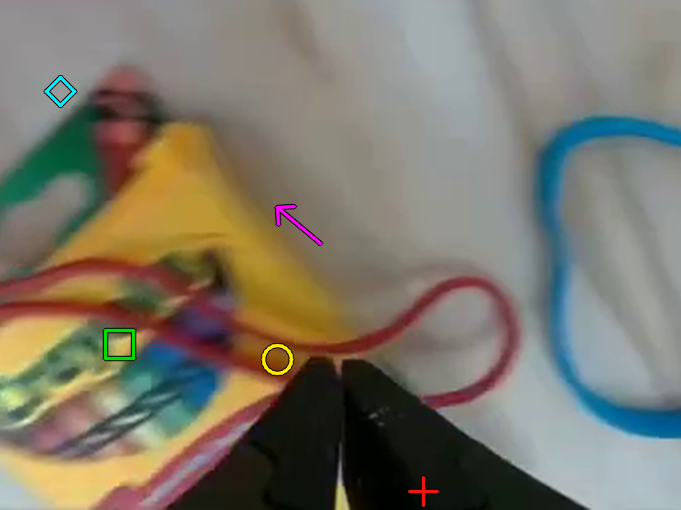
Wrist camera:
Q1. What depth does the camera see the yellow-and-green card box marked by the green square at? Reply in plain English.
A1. That's 11.1 cm.

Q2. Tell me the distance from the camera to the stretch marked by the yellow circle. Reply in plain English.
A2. Somewhere near 11.5 cm.

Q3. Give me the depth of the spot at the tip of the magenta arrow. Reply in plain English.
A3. 11.5 cm, roughly.

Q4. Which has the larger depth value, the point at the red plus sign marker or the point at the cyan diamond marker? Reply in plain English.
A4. The point at the cyan diamond marker lies farther out.

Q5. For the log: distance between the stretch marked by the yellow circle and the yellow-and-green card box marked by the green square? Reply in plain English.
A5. My estimate is 2.8 cm.

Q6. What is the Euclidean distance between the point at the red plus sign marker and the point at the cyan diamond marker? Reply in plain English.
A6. The distance is about 8.4 cm.

